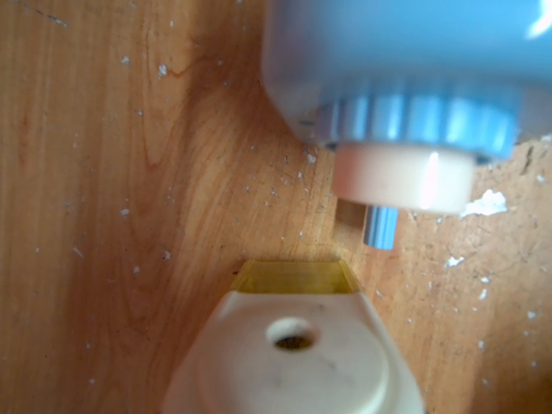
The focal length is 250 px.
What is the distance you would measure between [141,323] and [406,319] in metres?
0.127

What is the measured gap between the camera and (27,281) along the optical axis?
0.142 meters

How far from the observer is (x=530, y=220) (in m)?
0.096

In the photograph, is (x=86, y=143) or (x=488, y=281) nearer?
(x=488, y=281)

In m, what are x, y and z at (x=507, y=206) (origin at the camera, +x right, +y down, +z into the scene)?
(0.095, 0.000, 0.097)

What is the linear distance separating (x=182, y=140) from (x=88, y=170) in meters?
0.050

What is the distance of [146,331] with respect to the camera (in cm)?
13.2

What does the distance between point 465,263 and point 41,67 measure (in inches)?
8.34

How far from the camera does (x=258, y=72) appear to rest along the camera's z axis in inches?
4.32

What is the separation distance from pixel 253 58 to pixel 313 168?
0.052 m

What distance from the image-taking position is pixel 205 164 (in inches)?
4.65

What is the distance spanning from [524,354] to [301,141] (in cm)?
12.8

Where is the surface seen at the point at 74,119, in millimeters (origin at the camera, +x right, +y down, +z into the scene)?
(-96, -40, 128)

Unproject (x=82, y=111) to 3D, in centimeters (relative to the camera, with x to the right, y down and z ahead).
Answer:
(-9.1, -4.3, 12.7)

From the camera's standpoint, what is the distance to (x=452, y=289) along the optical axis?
104 millimetres

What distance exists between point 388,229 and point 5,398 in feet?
0.716

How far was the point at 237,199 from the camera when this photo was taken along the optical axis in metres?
0.117

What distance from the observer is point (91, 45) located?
0.403 ft

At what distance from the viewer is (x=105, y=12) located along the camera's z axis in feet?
0.394

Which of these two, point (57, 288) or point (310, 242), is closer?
point (310, 242)

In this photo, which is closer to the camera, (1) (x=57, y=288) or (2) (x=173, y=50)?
(2) (x=173, y=50)
